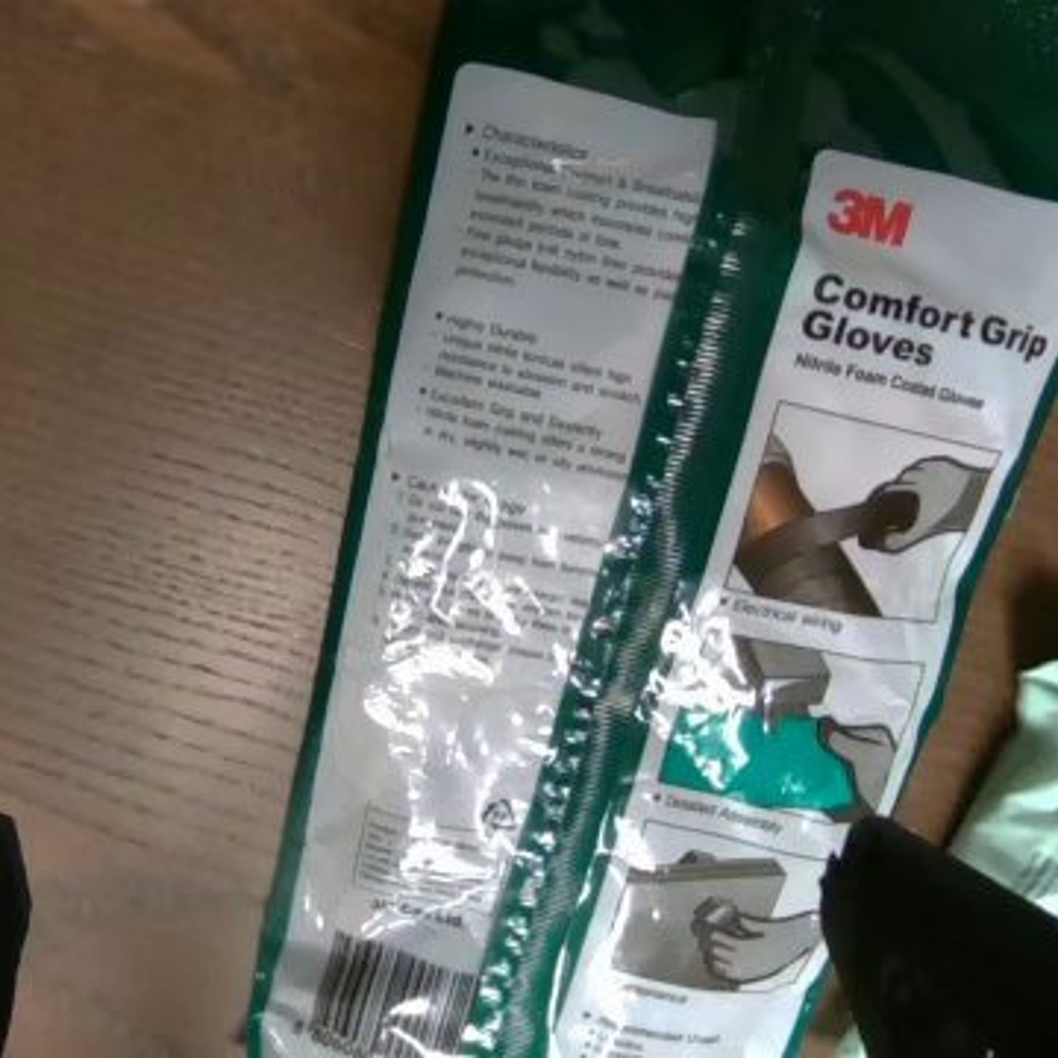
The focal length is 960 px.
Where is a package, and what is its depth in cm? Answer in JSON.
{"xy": [774, 207], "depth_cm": 17.8}
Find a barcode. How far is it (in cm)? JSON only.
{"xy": [395, 1000], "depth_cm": 22.8}
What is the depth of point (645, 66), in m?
0.175
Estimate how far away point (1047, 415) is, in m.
0.200
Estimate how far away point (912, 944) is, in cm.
7.7
